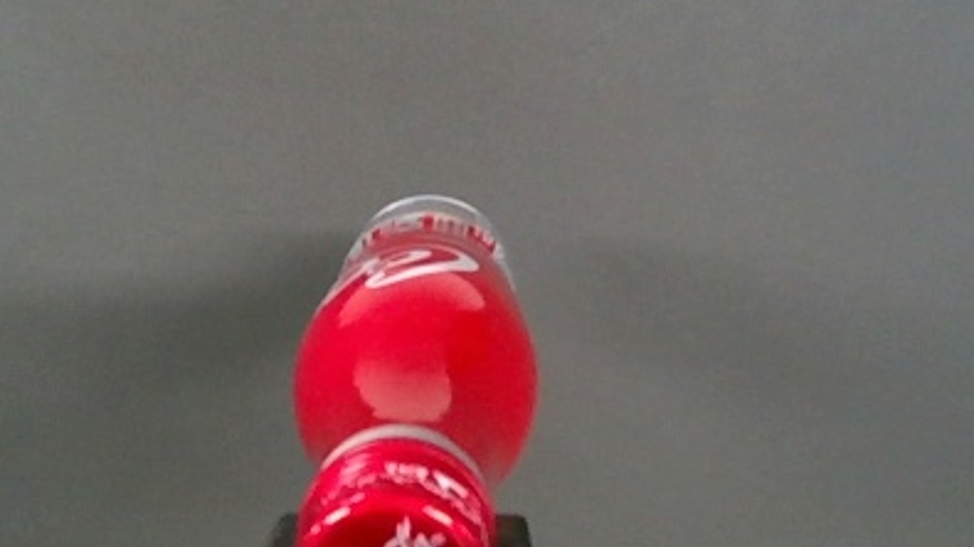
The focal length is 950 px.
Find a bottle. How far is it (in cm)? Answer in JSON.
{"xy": [415, 363], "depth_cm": 16.7}
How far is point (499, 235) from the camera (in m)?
0.435
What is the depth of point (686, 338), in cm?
44.9
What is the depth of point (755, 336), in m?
0.450
